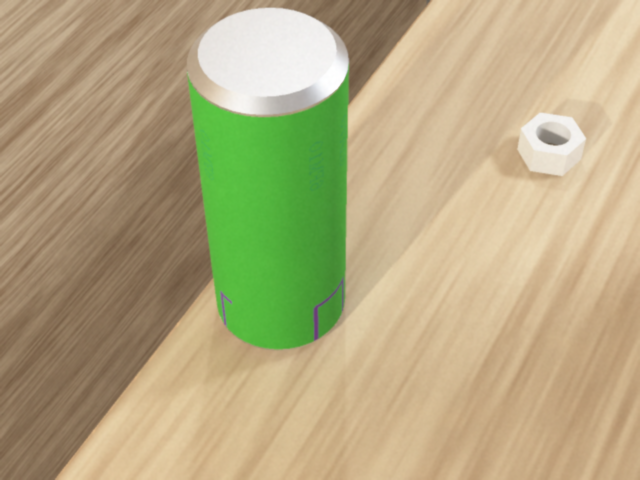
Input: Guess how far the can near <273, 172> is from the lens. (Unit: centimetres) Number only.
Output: 36.2
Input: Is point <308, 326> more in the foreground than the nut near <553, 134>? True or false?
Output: True
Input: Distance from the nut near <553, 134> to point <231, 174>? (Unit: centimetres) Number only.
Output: 20.6
